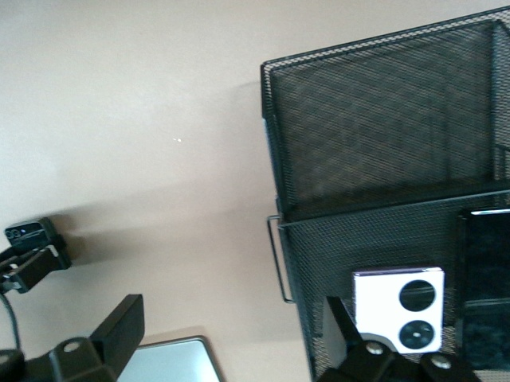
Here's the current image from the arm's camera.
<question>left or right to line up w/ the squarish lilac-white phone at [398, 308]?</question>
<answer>Right</answer>
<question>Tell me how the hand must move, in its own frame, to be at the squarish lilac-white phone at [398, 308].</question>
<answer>Right: 13.8 centimetres, then down: 5.7 centimetres, then forward: 10.2 centimetres</answer>
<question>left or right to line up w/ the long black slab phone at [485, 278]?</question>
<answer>Right</answer>
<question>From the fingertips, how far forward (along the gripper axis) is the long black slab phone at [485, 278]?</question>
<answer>~9.1 centimetres</answer>
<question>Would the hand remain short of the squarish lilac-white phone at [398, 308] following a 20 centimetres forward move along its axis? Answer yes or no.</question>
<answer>No</answer>
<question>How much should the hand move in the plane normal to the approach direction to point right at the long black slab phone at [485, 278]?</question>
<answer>Right: 20.5 centimetres, then down: 2.5 centimetres</answer>
